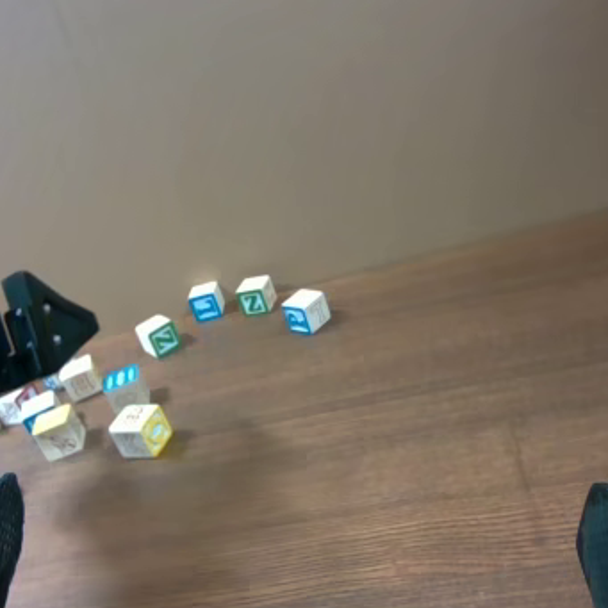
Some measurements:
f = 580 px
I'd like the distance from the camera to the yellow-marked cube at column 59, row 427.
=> around 0.458 meters
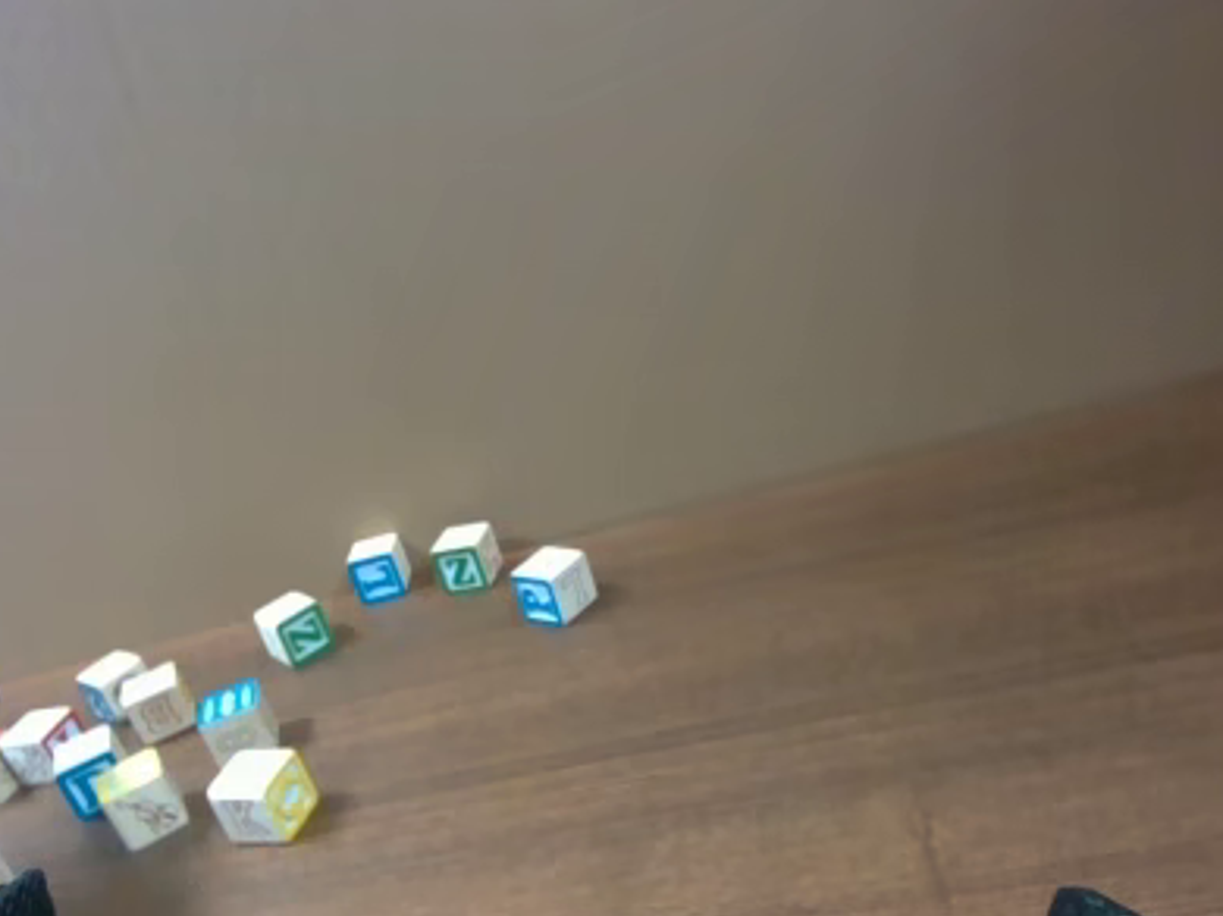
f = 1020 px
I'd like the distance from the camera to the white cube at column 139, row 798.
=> around 0.460 meters
